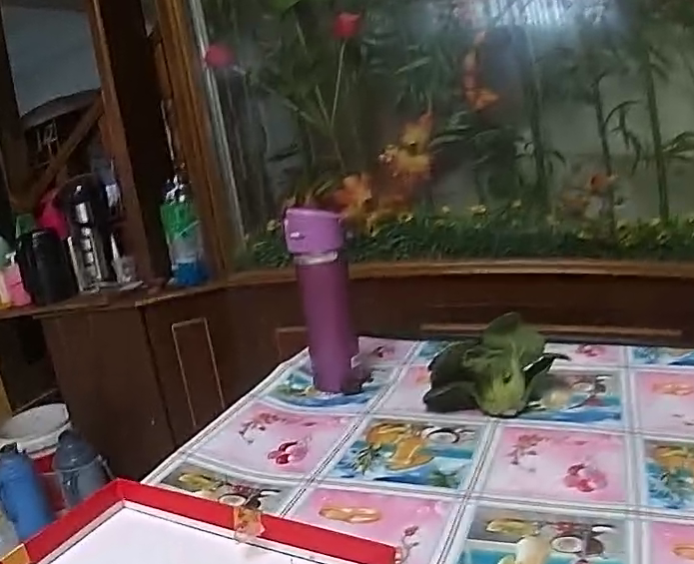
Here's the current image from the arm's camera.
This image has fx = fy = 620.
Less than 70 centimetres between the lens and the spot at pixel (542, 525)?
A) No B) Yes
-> B
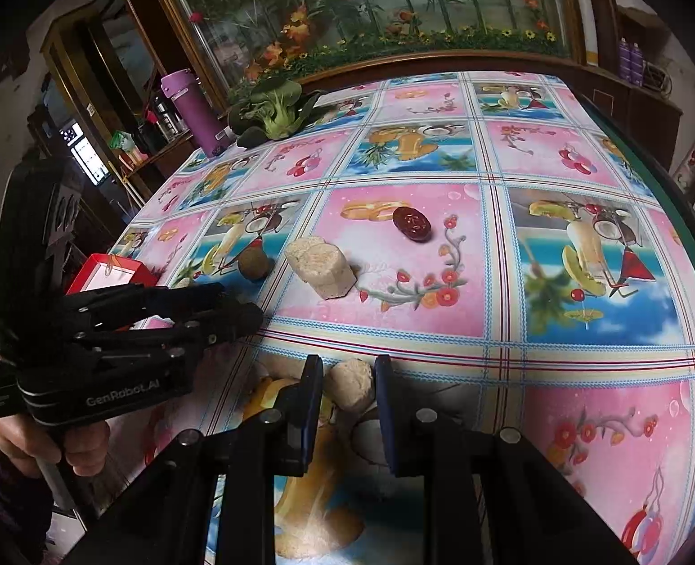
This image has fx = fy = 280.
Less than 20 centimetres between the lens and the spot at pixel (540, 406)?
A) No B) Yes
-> B
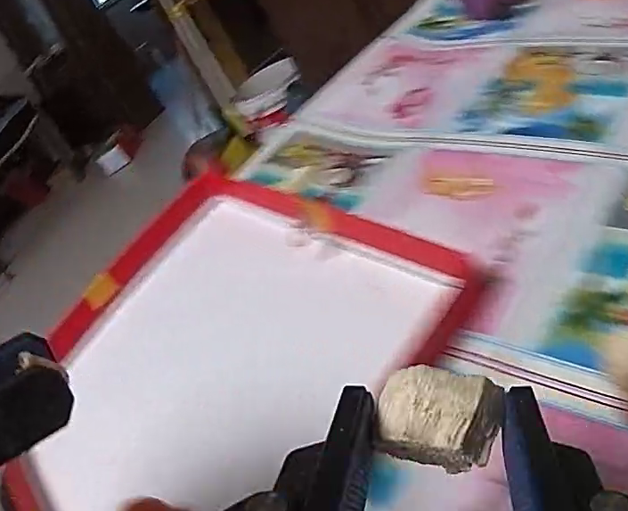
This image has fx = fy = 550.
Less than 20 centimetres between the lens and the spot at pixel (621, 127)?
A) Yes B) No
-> B
